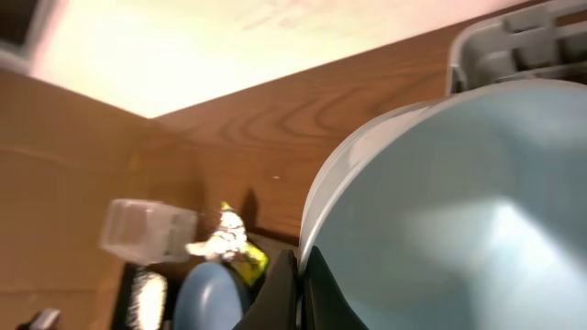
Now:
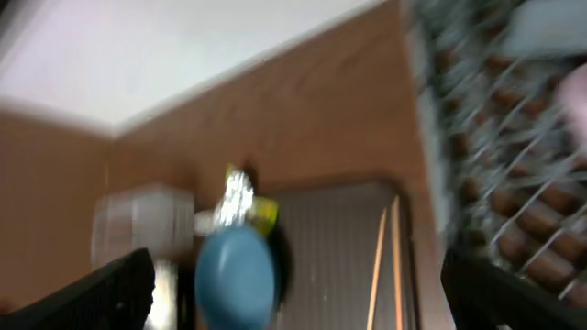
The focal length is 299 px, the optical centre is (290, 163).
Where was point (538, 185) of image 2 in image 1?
out of view
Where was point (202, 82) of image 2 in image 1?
[225, 87]
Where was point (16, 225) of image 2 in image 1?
[44, 200]
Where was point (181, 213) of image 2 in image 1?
[178, 228]
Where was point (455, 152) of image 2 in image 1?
hidden
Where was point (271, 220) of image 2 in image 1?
[259, 269]
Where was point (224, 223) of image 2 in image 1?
[213, 255]
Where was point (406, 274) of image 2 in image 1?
out of view
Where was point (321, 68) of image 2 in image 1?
[348, 100]
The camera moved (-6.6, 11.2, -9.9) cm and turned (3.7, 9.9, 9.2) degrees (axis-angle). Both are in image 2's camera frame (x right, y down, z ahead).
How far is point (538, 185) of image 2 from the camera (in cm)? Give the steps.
Match in image 1: out of view, so can't triangulate
Depth: about 34.0 cm
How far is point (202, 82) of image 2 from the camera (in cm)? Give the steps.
Match in image 1: (225, 87)
Lens distortion: small
Corrected for the turn = (225, 87) rotated by (-3.7, -9.9, -9.2) degrees = (159, 120)
Shift in x = 159 - 202 = -43 px
Pixels from centre = 159 - 290 = -131 px
Depth = (focal length * move right - pixels from centre * move ahead) / shift = (299 * (-6.6) - (-131) * (-9.9)) / (-43) = (-1973.4 - 1296.9) / (-43) = -3270.3 / (-43) = 76.1 cm
